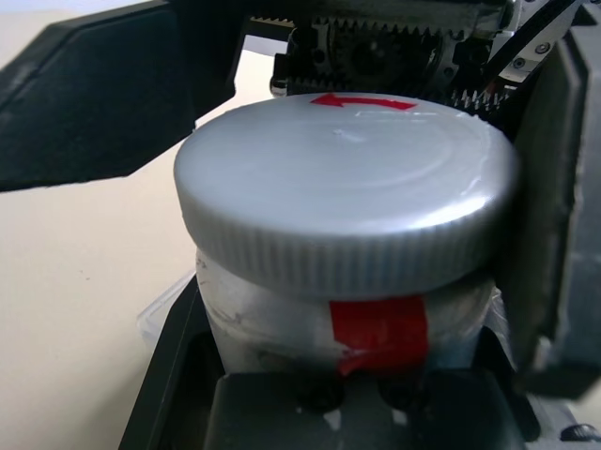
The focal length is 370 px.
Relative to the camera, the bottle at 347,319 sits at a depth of 6.1 centimeters.
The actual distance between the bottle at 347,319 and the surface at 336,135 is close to 3.5 centimeters.
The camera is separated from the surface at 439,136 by 7.2 centimeters.
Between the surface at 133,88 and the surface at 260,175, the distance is 4.8 centimeters.
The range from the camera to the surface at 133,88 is 8.7 centimeters.
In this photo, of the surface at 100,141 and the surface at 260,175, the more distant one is the surface at 100,141.
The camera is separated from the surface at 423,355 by 6.4 centimeters.
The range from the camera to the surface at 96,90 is 8.0 centimeters.
